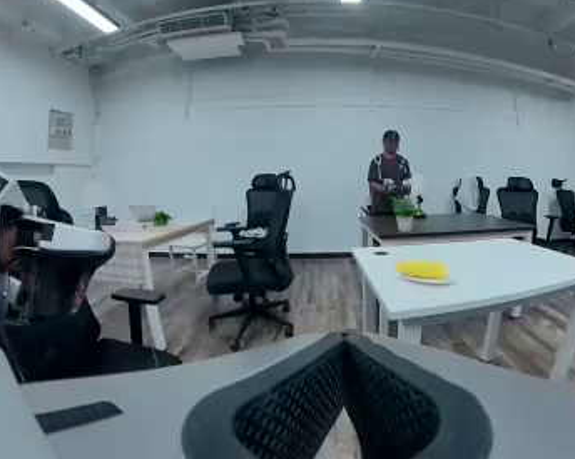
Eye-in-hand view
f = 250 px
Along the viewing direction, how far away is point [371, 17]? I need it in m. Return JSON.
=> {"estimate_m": 2.62}
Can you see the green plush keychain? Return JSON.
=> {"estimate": false}
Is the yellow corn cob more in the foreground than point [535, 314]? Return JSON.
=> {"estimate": true}
